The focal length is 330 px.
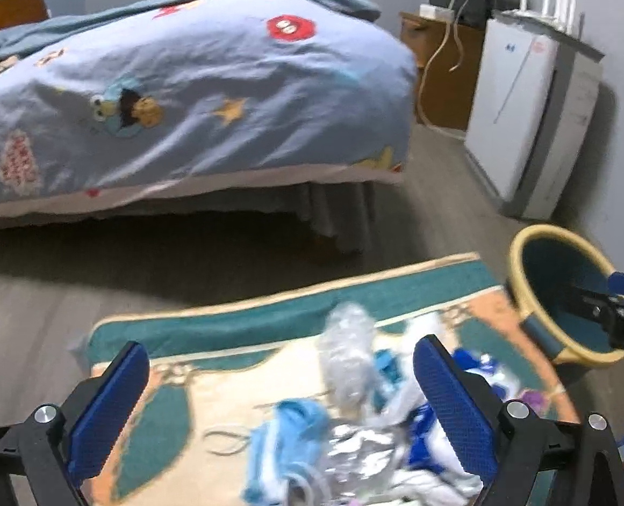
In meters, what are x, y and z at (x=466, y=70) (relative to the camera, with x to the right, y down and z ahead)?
(0.672, -0.764, 1.132)

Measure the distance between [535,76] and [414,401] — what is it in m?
0.87

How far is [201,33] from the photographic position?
1.418 ft

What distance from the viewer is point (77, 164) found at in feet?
1.67

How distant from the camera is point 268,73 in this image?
43.0 cm

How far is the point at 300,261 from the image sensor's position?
2.447 feet

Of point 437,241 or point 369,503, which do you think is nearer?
point 369,503

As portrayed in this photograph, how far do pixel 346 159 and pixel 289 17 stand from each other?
258mm

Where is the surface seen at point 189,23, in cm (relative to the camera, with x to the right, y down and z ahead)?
(-20.2, -39.9, 44.0)

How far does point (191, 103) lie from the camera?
0.46 m

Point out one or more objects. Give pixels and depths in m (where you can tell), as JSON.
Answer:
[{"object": "wooden cabinet", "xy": [444, 63], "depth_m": 1.140}, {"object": "blue face mask", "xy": [282, 449], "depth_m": 0.227}, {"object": "crushed clear plastic bottle", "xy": [347, 352]}, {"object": "yellow-rimmed teal bin", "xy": [562, 293], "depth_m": 0.491}, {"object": "white appliance", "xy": [530, 111], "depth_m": 0.696}, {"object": "bed", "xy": [153, 105], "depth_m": 0.465}]

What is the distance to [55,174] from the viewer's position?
51.3 cm

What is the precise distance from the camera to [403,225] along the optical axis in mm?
856

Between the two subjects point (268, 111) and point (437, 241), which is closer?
point (268, 111)

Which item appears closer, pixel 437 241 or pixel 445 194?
pixel 437 241

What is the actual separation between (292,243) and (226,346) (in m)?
0.47

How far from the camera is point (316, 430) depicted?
243 millimetres

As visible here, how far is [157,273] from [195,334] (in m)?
0.43
